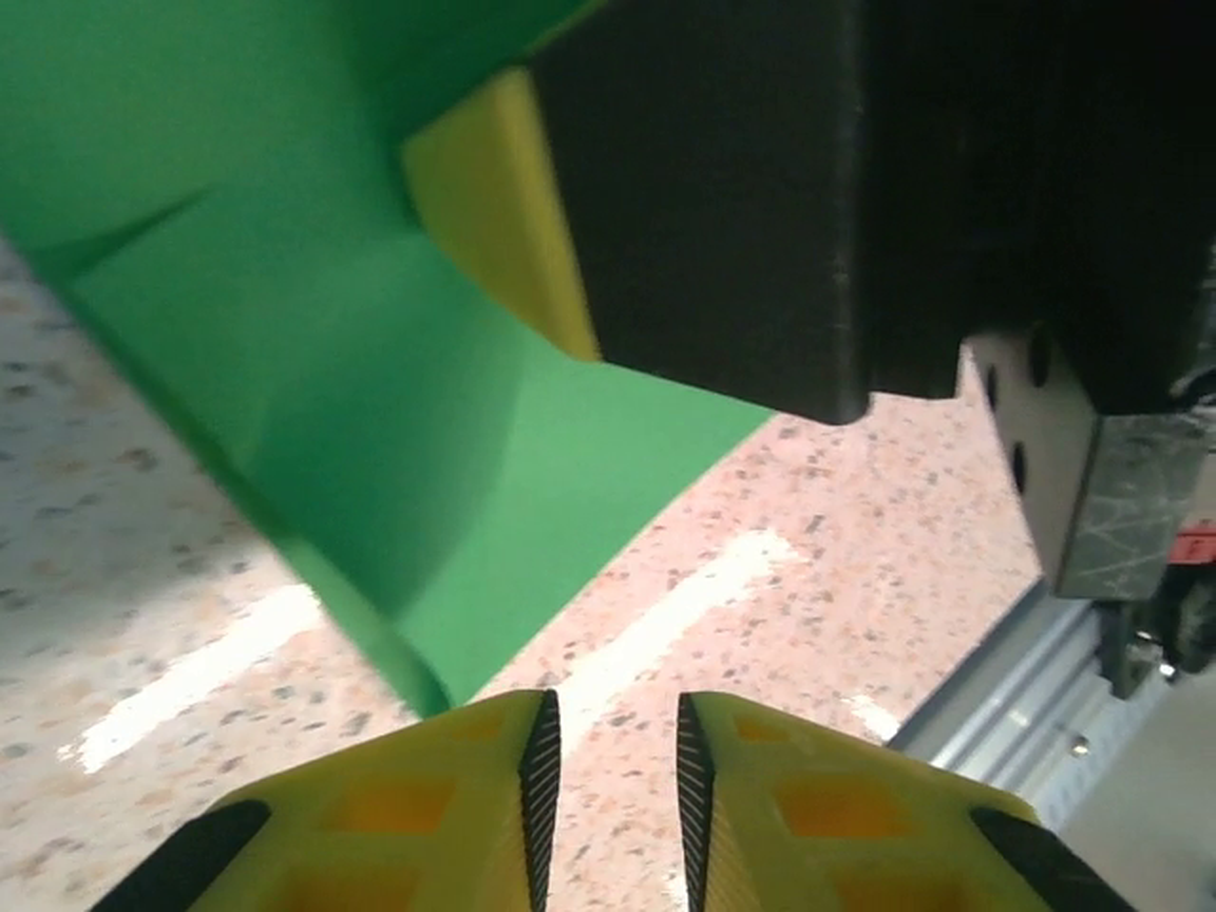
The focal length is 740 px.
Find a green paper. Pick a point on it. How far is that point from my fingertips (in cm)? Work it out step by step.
Where the fingertips would meet: at (617, 726), depth ~ 9.3 cm
Green paper: at (449, 474), depth ~ 12.8 cm
Ahead = object depth - fingertip depth = 12.8 - 9.3 = 3.5 cm
Right of the fingertips ~ -2.9 cm
Down from the fingertips ~ -3.1 cm
Total distance = sqrt(ahead**2 + right**2 + down**2) = sqrt(3.5**2 + (-2.9)**2 + (-3.1)**2) = 5.5 cm
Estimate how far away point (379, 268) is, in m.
0.113
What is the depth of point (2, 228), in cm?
8.7
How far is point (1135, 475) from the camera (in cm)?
6.2
